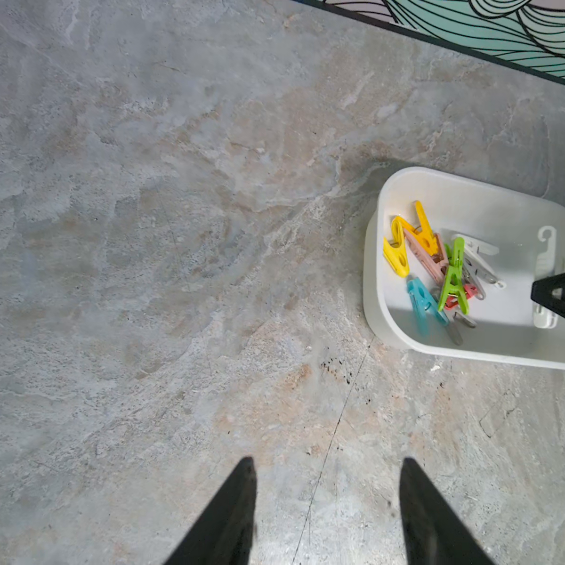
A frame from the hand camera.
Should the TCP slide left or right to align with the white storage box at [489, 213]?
right

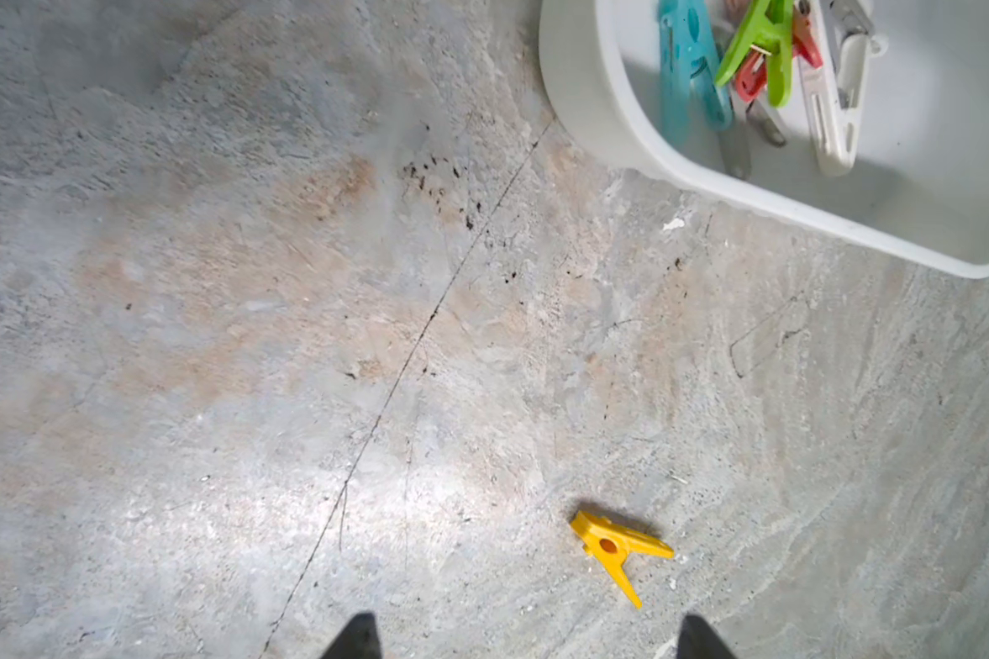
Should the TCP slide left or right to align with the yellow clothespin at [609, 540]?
right

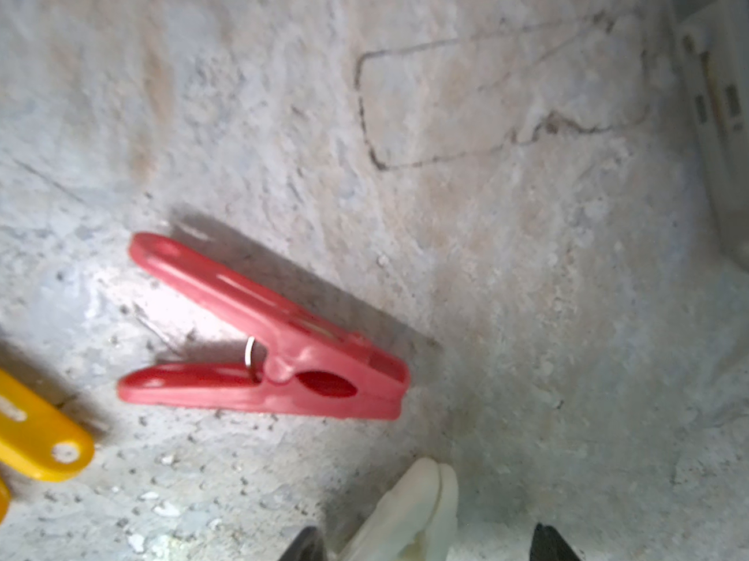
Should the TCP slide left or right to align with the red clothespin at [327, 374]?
left

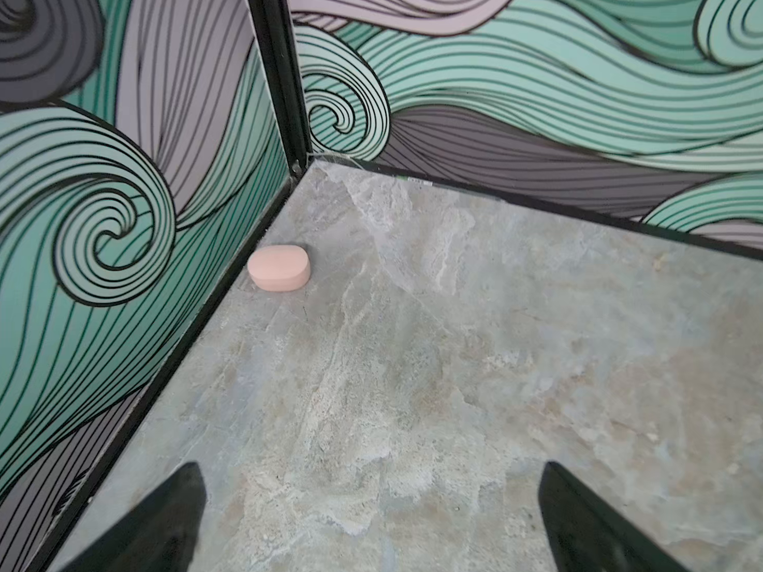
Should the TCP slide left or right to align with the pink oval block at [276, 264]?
left

